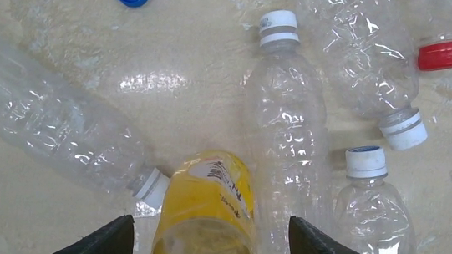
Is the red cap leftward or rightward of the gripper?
Right.

